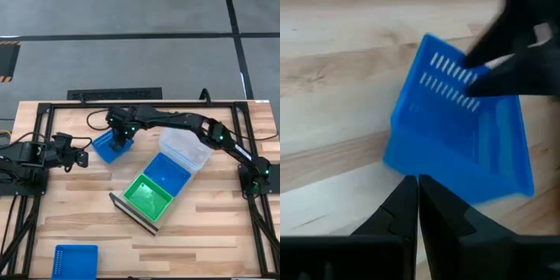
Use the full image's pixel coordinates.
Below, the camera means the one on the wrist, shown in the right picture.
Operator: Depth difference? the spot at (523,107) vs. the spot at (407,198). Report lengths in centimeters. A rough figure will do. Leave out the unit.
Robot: 28
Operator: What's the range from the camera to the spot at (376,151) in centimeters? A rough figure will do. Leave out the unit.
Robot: 24
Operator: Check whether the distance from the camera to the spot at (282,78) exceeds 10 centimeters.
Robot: Yes.
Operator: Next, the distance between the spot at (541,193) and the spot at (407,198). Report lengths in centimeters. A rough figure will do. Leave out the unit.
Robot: 27
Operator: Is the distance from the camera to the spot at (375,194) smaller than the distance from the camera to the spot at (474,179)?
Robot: No.
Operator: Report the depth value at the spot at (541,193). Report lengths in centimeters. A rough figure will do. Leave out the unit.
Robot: 31
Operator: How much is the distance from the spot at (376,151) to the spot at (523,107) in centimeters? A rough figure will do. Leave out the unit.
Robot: 22
